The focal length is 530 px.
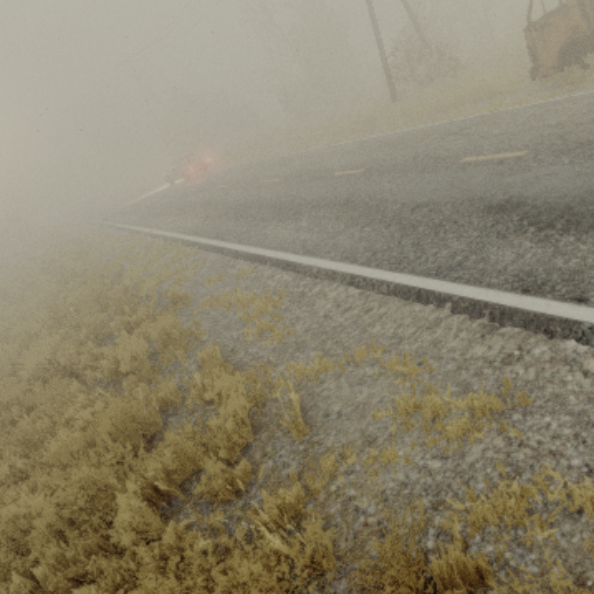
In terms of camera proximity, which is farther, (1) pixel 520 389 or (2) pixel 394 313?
(2) pixel 394 313

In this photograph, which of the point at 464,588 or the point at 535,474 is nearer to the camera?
the point at 464,588

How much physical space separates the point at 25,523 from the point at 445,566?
4241mm

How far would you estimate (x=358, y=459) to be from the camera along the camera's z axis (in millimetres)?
4448

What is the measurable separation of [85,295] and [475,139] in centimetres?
937

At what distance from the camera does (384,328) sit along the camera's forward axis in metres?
6.08

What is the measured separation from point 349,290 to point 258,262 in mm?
3535

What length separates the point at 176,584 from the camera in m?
3.56

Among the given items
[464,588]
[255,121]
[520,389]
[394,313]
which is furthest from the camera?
[255,121]

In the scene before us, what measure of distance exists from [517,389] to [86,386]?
7.24 meters

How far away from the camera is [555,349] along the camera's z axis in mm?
4384

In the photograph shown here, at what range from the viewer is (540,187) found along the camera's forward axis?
6.85 metres

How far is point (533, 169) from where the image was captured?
755 centimetres

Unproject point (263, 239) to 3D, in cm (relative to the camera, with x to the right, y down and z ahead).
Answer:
(-69, -131, 1149)

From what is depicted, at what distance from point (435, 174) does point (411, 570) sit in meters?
7.87

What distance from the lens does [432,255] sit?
6.73m

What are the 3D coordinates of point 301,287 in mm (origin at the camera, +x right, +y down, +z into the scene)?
(101, -200, 8369)

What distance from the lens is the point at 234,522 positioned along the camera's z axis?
4.54m

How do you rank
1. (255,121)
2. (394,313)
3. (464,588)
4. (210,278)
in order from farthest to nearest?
1. (255,121)
2. (210,278)
3. (394,313)
4. (464,588)

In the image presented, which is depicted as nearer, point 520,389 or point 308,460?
point 520,389

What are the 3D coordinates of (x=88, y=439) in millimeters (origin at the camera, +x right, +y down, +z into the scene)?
(-2312, 1543, 6374)
